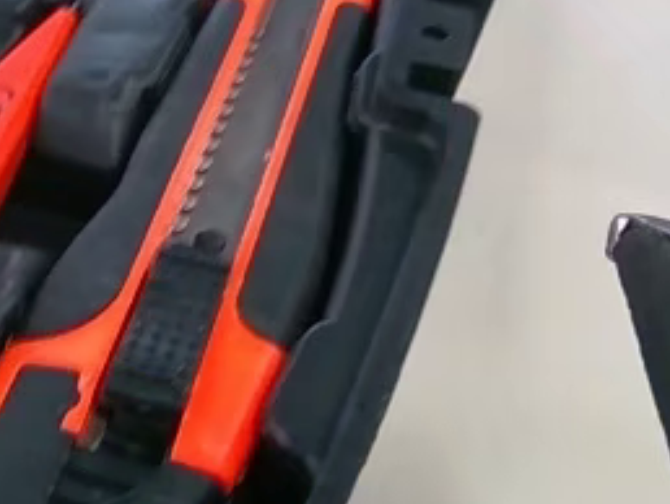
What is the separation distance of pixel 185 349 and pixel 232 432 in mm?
13

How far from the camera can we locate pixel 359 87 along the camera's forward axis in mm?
182

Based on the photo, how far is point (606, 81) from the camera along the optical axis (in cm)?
22.2

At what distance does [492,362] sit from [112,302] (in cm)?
6.3

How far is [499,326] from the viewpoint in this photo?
0.577ft

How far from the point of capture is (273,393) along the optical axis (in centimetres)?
13.6

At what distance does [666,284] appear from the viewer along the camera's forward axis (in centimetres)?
9.9

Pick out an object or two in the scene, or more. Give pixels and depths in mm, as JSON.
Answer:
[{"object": "utility knife", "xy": [219, 224], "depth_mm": 158}]

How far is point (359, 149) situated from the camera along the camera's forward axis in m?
0.17

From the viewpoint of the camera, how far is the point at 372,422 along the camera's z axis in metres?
0.13

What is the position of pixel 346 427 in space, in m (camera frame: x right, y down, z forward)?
(0.001, 0.021, 0.129)

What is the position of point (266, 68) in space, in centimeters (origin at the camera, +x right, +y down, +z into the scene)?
(-1.3, -3.3, 18.6)

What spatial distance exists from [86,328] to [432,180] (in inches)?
2.29

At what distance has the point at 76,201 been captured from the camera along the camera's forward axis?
17.4 centimetres

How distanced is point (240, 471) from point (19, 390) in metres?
0.03
